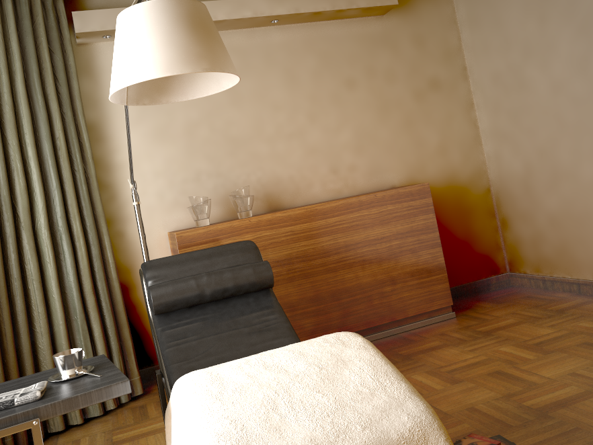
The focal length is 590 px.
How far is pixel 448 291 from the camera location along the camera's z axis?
3.92m

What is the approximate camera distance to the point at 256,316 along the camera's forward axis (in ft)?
8.80

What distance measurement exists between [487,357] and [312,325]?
1041 mm

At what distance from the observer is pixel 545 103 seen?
3852mm

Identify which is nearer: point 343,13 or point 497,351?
point 497,351

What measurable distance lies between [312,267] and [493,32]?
215 cm

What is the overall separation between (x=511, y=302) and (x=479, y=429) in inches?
77.5

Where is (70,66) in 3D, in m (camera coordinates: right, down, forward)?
(-1.33, -0.92, 3.42)

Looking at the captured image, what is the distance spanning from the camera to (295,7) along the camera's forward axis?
12.6 ft

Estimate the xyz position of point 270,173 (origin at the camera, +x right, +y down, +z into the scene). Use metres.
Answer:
(-0.18, -0.34, 4.03)

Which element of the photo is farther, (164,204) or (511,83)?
(511,83)

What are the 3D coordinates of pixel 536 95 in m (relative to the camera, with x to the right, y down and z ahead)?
(1.59, -0.84, 3.91)

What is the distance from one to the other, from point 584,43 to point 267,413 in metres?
3.01

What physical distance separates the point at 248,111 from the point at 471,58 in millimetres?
1796

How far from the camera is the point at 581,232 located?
3819 mm

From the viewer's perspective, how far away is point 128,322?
373cm

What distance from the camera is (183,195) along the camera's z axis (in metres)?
3.84

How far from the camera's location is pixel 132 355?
11.4 ft

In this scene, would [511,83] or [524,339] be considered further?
[511,83]

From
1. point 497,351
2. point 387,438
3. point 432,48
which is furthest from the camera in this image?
point 432,48

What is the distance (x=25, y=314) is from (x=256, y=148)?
175 cm

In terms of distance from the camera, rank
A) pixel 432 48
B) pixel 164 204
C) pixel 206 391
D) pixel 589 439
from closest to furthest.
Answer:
pixel 206 391, pixel 589 439, pixel 164 204, pixel 432 48

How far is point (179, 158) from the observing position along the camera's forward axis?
3.83 m
